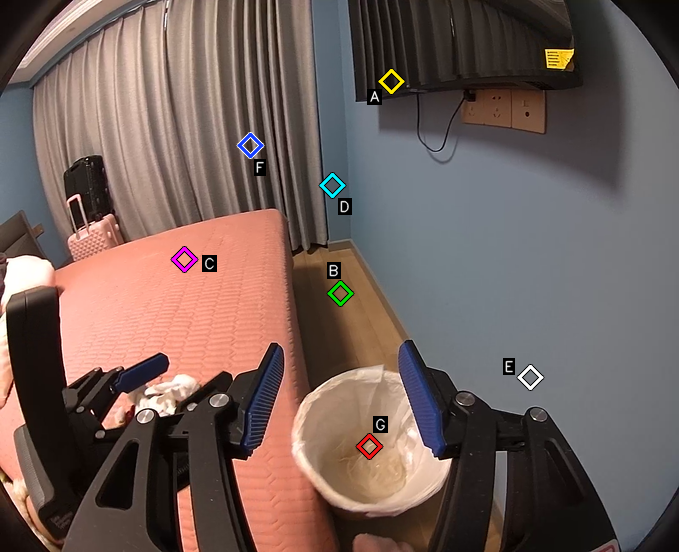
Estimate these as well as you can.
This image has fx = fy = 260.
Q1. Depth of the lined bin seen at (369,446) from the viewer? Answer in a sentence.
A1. Relative to the camera, the lined bin seen at (369,446) sits at a depth of 47.8 cm.

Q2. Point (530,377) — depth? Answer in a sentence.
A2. By my estimate, point (530,377) is 43.8 cm from the camera.

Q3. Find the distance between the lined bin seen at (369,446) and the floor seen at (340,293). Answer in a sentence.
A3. A straight line from the lined bin seen at (369,446) to the floor seen at (340,293) would be 106.9 cm long.

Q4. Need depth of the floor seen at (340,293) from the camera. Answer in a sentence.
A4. From the lens, the floor seen at (340,293) is about 150.5 cm away.

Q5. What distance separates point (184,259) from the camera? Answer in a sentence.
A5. The depth of point (184,259) is 88.4 cm.

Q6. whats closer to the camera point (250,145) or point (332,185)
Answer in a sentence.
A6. In this photo, of point (250,145) and point (332,185), the one closer to the camera is point (250,145).

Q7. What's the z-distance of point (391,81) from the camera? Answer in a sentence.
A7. From the lens, point (391,81) is about 57.7 cm away.

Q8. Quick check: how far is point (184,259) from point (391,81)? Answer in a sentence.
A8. From point (184,259) to point (391,81) it is 93.7 cm.

